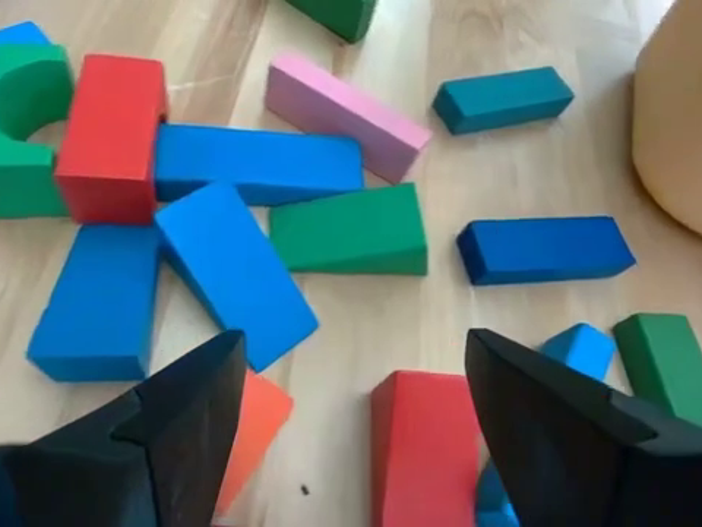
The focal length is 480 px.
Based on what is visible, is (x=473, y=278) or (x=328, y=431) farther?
(x=473, y=278)

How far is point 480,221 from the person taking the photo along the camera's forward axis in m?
0.199

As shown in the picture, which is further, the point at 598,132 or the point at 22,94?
the point at 598,132

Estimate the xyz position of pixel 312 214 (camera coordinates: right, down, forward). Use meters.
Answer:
(-0.016, -0.019, 0.187)

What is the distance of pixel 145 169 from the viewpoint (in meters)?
0.156

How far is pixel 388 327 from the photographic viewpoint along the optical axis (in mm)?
182

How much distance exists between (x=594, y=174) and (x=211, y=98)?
19.4 cm

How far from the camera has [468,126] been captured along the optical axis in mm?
237

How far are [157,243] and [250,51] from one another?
0.403 feet

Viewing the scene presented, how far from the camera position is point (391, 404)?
146mm

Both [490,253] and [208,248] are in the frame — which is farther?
[490,253]

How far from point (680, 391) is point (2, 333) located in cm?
23.9

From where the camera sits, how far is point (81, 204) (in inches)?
6.28

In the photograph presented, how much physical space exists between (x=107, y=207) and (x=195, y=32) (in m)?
0.121

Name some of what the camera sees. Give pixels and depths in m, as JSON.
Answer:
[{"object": "red block", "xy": [427, 429], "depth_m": 0.145}]

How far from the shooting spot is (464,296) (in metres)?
0.197

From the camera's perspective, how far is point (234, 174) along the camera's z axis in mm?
181

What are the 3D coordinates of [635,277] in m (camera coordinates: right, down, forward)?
(0.127, 0.006, 0.223)
